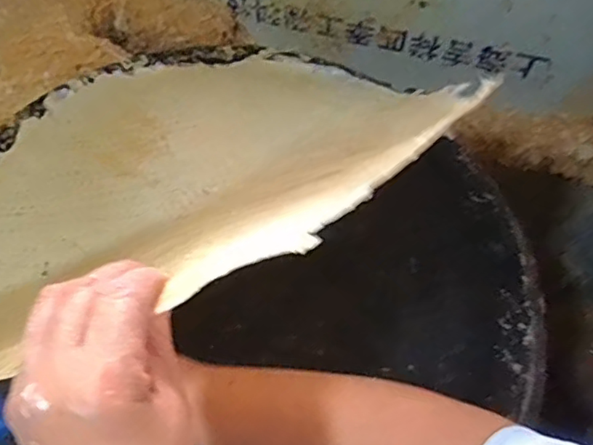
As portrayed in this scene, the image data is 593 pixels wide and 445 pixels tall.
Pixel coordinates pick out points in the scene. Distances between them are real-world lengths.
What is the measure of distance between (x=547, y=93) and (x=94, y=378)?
36.48 inches

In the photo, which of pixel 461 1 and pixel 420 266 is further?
pixel 461 1

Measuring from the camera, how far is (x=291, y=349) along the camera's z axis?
20.77 inches

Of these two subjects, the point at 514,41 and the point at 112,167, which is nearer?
the point at 112,167

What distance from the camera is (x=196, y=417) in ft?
1.261

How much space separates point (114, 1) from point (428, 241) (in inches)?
24.03

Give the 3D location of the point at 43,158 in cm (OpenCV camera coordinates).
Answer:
(-27.9, -7.1, 62.6)

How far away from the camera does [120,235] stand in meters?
0.577

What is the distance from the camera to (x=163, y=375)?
0.740ft

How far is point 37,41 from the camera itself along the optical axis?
798 mm

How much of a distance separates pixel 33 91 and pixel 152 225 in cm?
33.6

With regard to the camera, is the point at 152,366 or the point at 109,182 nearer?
the point at 152,366

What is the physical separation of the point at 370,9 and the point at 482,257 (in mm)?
497

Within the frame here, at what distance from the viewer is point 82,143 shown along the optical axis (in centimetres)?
63.7

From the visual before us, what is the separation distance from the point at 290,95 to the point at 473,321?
0.324 meters

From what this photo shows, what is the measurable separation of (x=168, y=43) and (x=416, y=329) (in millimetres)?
625

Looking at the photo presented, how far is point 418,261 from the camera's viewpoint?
0.565 m

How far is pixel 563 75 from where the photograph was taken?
92.5 centimetres

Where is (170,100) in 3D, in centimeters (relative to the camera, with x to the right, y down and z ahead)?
(-14.7, -14.1, 67.6)

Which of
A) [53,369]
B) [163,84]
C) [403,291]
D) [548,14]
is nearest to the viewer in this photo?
[53,369]

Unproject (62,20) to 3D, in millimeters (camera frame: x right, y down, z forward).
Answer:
(-328, -282, 807)

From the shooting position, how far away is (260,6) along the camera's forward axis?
37.31 inches

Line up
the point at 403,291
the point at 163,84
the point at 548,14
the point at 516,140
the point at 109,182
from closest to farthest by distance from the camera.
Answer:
1. the point at 403,291
2. the point at 109,182
3. the point at 163,84
4. the point at 548,14
5. the point at 516,140
